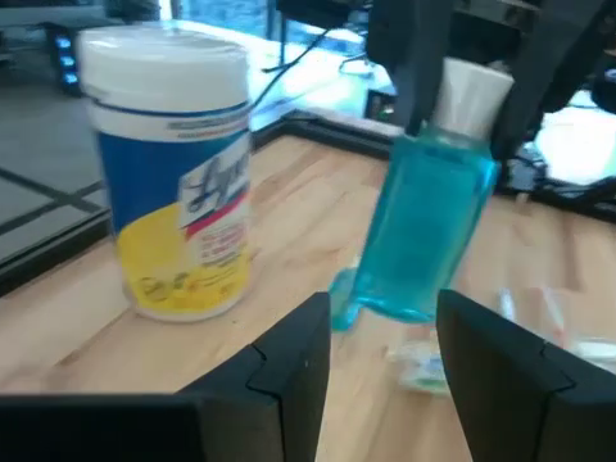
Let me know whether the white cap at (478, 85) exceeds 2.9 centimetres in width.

no

